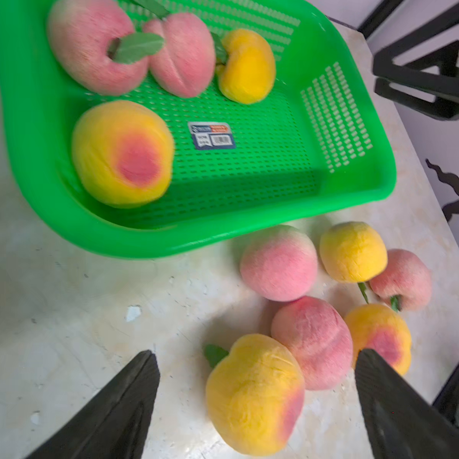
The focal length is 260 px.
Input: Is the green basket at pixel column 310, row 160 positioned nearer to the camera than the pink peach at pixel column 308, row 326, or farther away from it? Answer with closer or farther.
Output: farther
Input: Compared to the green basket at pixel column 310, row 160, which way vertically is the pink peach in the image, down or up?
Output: down
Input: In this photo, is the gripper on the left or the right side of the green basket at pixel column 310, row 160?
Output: left
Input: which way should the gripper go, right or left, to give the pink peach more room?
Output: left
